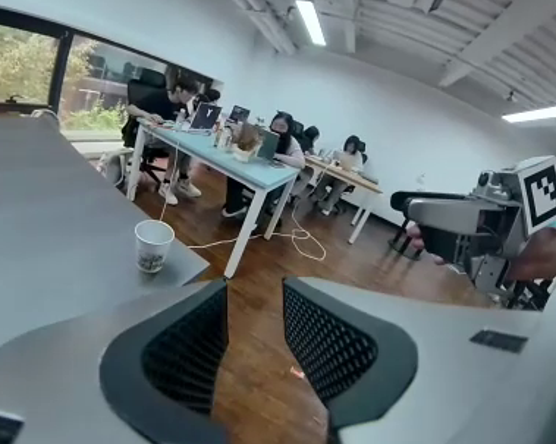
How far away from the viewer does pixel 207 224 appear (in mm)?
1926

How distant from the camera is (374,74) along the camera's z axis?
326.5 cm

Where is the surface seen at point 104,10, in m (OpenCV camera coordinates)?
(-1.619, -1.873, 1.072)

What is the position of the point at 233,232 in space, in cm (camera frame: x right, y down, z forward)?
(-39.8, 10.0, 201.6)

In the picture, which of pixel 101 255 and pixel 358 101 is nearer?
pixel 101 255

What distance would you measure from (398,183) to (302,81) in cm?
261.0

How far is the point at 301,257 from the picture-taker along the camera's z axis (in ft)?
6.95

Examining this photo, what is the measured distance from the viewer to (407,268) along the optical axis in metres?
2.74

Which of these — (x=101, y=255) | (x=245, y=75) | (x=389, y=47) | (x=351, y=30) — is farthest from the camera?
(x=245, y=75)

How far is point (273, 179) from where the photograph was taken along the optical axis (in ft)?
4.25

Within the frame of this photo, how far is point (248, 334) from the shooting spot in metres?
1.24

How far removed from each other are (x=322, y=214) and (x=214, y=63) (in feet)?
9.72

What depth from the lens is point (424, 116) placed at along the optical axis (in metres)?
3.28

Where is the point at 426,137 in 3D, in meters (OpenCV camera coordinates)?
(2.678, -1.371, 3.381)

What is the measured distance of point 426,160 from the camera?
11.476 ft

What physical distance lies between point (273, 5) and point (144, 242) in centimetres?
427.1

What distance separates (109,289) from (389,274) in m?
2.67

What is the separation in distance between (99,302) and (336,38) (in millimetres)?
4668

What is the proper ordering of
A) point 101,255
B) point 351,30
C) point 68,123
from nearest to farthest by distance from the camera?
point 101,255, point 68,123, point 351,30

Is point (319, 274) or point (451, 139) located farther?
point (451, 139)

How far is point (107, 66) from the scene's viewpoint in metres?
1.58

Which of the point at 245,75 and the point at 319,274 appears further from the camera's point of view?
the point at 245,75

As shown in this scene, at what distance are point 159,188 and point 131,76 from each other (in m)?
1.47
